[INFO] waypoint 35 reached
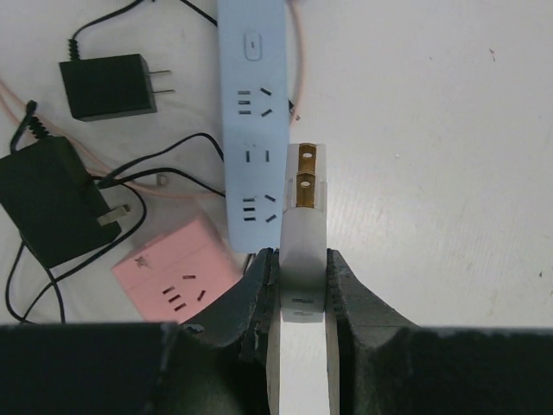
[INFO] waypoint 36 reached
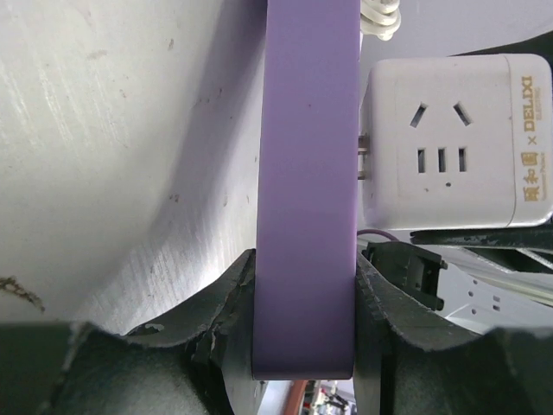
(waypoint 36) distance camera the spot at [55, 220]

7.5 cm

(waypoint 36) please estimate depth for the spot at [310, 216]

12.8 cm

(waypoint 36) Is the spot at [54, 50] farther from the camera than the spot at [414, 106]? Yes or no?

no

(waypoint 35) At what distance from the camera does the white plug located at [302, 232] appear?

12.5 cm

